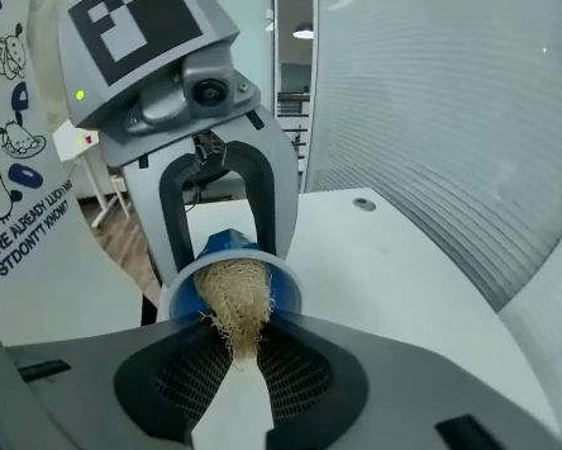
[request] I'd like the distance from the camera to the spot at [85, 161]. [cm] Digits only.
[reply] 116.9
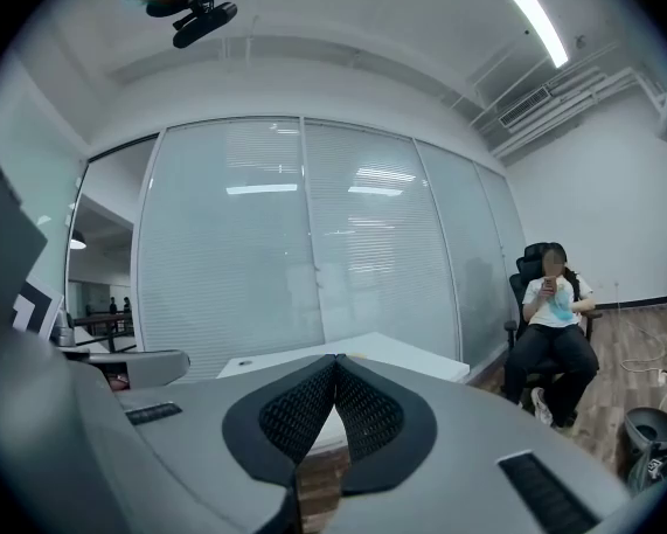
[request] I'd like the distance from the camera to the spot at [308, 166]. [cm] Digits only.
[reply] 102.9
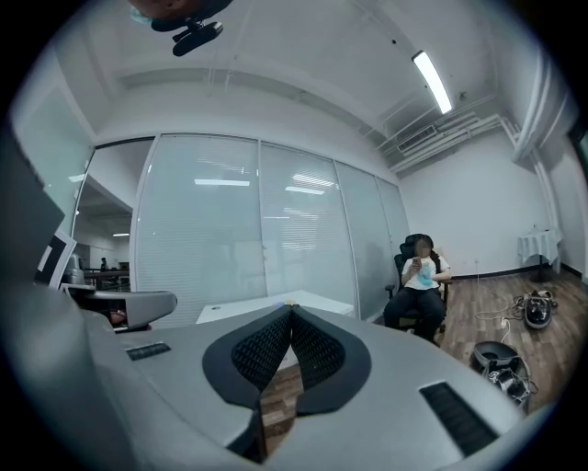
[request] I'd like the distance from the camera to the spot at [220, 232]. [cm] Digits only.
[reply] 99.7
